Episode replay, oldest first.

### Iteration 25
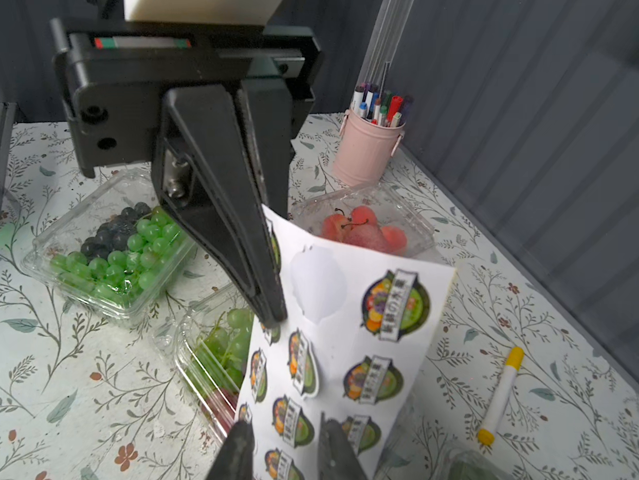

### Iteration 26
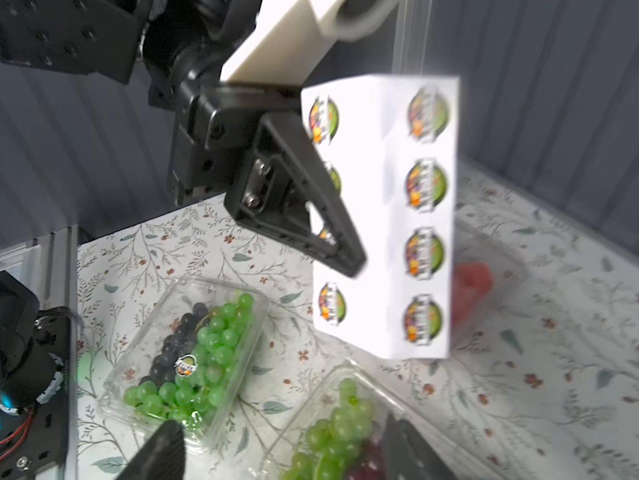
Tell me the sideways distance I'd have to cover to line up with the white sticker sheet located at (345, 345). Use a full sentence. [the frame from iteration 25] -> Measured left/right from the fingertips, the white sticker sheet located at (345, 345) sits 1.6 centimeters right.
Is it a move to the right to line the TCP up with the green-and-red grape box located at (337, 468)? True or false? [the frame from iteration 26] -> true
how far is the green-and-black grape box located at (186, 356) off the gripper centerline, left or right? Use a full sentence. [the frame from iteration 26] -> Compared with the fingertips, the green-and-black grape box located at (186, 356) sits off to the side by 11.6 centimeters left.
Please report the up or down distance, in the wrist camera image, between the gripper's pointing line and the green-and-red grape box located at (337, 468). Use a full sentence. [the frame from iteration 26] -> The up/down offset of the green-and-red grape box located at (337, 468) from the tool axis, in the gripper's frame, is 20.3 centimeters down.
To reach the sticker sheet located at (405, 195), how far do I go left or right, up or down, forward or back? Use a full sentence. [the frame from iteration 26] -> Using the gripper's own axes, the move from the fingertips to the sticker sheet located at (405, 195) is 4.9 centimeters right, 3.7 centimeters up and 8.3 centimeters forward.
